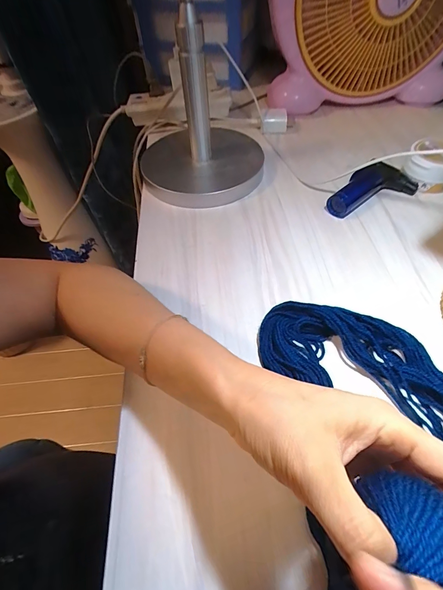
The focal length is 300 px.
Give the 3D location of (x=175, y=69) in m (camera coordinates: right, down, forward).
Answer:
(-0.079, -0.386, 0.520)

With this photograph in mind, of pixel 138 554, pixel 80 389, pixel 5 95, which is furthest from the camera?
pixel 80 389

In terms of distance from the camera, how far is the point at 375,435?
14.2 centimetres

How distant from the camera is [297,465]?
127 mm

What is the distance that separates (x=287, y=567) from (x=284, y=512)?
28mm

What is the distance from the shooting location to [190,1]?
1.045ft

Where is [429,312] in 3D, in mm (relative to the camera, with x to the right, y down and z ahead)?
(207, 17, 302)

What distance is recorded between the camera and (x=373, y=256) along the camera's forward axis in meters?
0.345

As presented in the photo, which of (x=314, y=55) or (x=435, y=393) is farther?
(x=314, y=55)

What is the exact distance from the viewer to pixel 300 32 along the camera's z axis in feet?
1.554

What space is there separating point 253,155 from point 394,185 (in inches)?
7.50

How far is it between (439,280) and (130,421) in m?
0.334

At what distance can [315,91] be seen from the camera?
53.7 cm

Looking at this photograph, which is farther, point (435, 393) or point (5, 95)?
point (5, 95)

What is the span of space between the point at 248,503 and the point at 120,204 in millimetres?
681

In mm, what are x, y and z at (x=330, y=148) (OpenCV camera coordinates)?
(176, -237, 492)

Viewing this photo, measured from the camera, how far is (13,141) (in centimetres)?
63.1

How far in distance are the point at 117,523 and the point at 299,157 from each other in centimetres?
50.0

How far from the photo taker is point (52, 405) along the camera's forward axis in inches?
42.32

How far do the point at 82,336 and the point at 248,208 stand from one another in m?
0.255

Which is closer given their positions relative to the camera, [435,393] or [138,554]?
[138,554]

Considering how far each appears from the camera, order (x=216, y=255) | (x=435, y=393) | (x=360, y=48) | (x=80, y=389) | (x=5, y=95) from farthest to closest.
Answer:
(x=80, y=389)
(x=5, y=95)
(x=360, y=48)
(x=216, y=255)
(x=435, y=393)

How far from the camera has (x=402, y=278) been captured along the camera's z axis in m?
0.326
